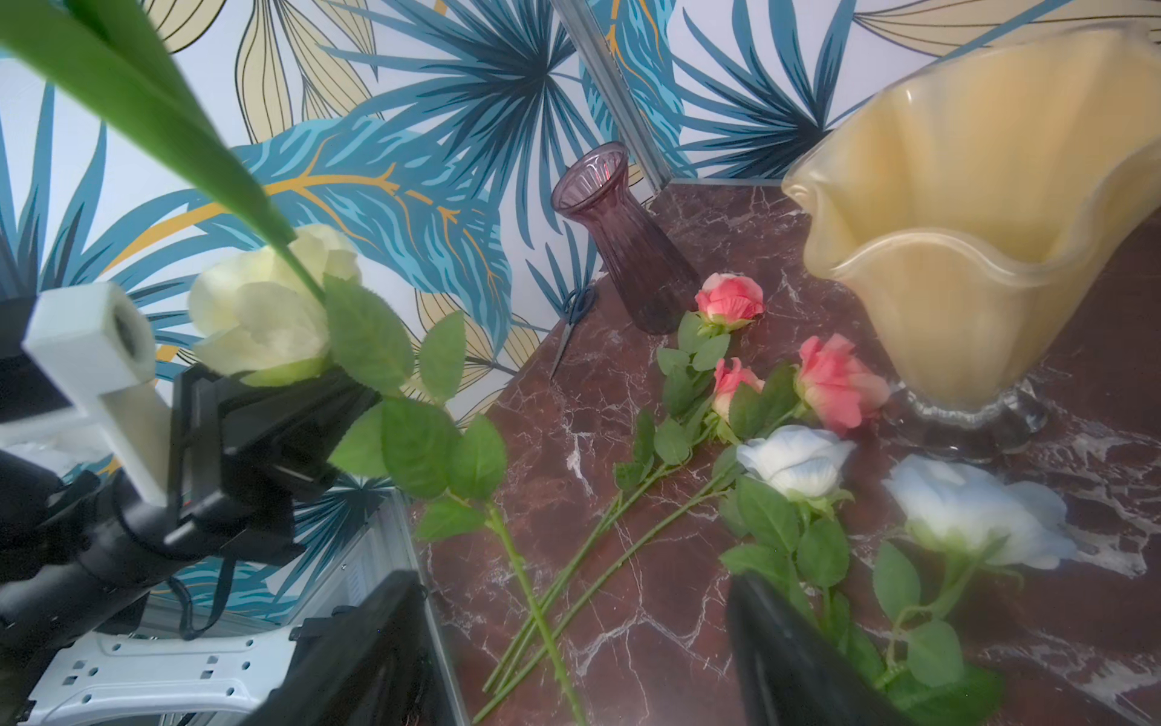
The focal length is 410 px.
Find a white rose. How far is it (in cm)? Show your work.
Pixel: (965, 510)
Endpoints: (970, 553), (991, 475)
Size in the image = √((991 − 970)² + (553 − 475)²) = 81 px
Physical size ≈ 4.6 cm
Distance from the camera = focal length × physical size / size in the image = 410 × 4.6 / 81 = 23.3 cm
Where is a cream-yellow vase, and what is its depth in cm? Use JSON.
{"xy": [981, 185], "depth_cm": 22.8}
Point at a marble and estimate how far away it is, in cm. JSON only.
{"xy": [643, 636], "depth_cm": 36.6}
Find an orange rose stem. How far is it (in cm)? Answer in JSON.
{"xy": [618, 505], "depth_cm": 43.7}
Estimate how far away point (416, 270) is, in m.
0.629
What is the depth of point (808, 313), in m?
0.444
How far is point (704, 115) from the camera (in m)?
0.616
